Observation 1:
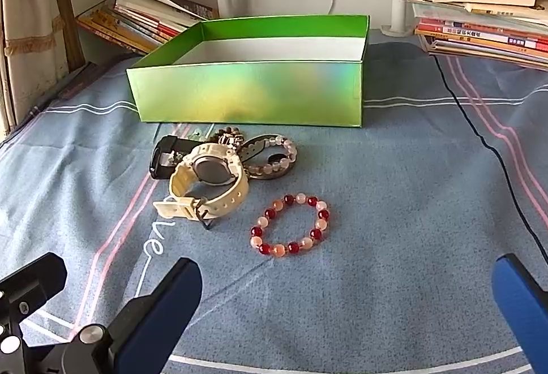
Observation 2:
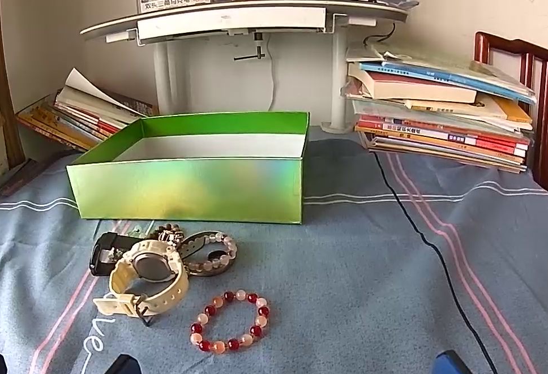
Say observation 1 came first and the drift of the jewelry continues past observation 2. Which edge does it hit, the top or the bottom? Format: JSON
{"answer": "the bottom"}

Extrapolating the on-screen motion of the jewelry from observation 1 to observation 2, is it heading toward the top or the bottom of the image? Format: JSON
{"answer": "the bottom"}

